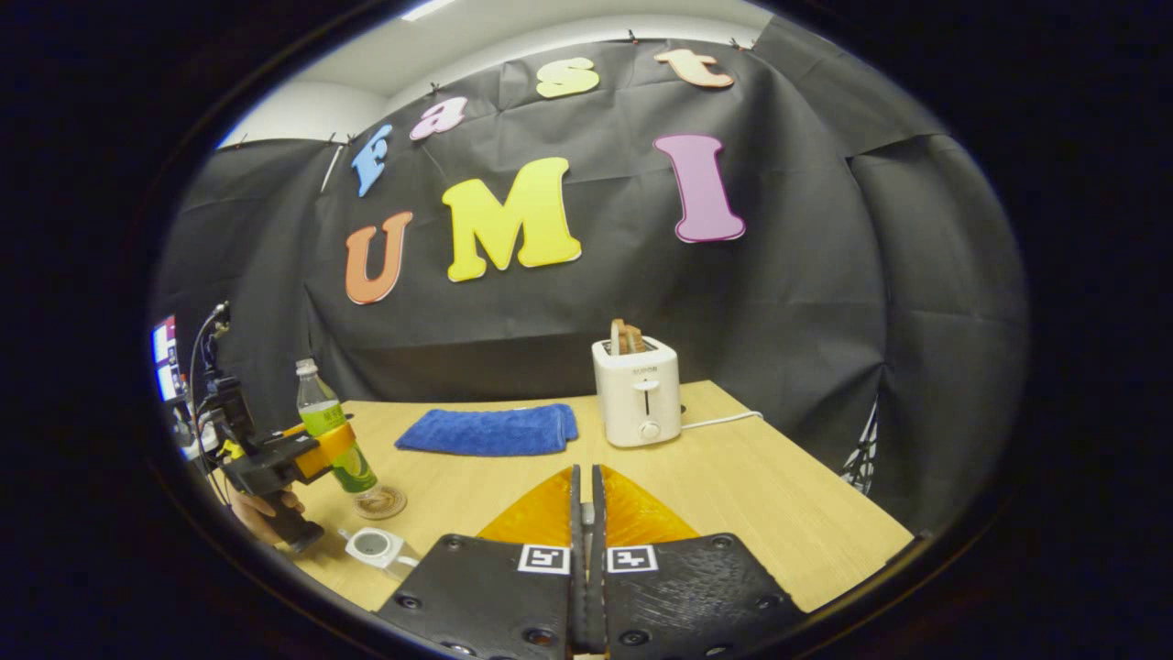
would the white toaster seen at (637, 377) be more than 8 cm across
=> Yep
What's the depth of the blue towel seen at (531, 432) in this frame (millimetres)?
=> 498
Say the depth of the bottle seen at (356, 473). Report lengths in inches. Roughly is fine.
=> 10
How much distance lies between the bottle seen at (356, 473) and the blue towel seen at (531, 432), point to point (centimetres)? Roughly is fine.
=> 31
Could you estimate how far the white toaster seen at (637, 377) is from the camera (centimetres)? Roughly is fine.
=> 40
